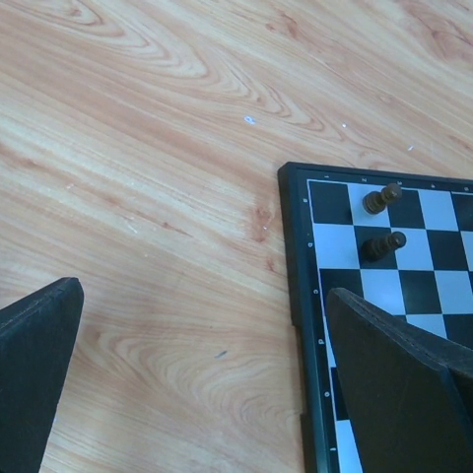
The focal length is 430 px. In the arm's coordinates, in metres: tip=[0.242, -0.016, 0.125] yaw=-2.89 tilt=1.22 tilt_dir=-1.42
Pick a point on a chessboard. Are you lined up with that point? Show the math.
Chessboard: at (459, 281)
Where the gripper would land if it went straight down: (151, 332)
Error right in the image ≈ 0.222 m
Error up in the image ≈ 0.045 m
Image right, in the arm's axes = (cos(yaw), sin(yaw)) = (cos(-2.89), sin(-2.89)) = (-0.969, -0.249)
Image up, in the arm's axes = (-sin(yaw), cos(yaw)) = (0.249, -0.969)
Move = error right · image right + error up · image up = 0.222 · (-0.969, -0.249) + 0.045 · (0.249, -0.969) = (-0.204, -0.099) m
Target = tip + move = (0.242, -0.016) + (-0.204, -0.099) = (0.038, -0.115) m
Length of the move = √((-0.204)² + (-0.099)²) = 0.227 m
Lined up (within 0.02 m)? 0.227 ≥ 0.02, so no
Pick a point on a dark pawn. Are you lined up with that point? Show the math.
Dark pawn: at (378, 199)
Where the gripper would land if it went straight down: (151, 332)
Error right in the image ≈ 0.149 m
Error up in the image ≈ 0.095 m
Image right, in the arm's axes = (cos(yaw), sin(yaw)) = (cos(-2.89), sin(-2.89)) = (-0.969, -0.249)
Image up, in the arm's axes = (-sin(yaw), cos(yaw)) = (0.249, -0.969)
Move = error right · image right + error up · image up = 0.149 · (-0.969, -0.249) + 0.095 · (0.249, -0.969) = (-0.121, -0.129) m
Target = tip + move = (0.242, -0.016) + (-0.121, -0.129) = (0.121, -0.145) m
Length of the move = √((-0.121)² + (-0.129)²) = 0.177 m
Lined up (within 0.02 m)? 0.177 ≥ 0.02, so no
